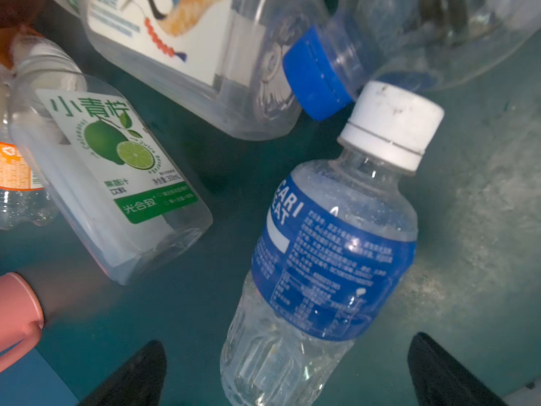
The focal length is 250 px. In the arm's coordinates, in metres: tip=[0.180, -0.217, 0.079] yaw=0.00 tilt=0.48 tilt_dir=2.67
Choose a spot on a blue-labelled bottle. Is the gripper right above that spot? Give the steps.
Blue-labelled bottle: pixel (331, 255)
Where the gripper would land: (290, 327)
Error right in the picture ≈ 0.015 m
Error up in the picture ≈ 0.033 m
Picture right, in the arm's axes = (cos(yaw), sin(yaw)) = (cos(0.00), sin(0.00)) = (1.000, 0.000)
Picture up, in the arm's axes = (-sin(yaw), cos(yaw)) = (0.000, 1.000)
Move = error right × picture right + error up × picture up = 0.015 × (1.000, 0.000) + 0.033 × (0.000, 1.000) = (0.015, 0.033) m
Target = tip + move = (0.180, -0.217) + (0.015, 0.033) = (0.195, -0.184) m
Distance to move = √(0.015² + 0.033²) = 0.036 m
Lined up (within 0.02 m)? 0.036 ≥ 0.02, so no
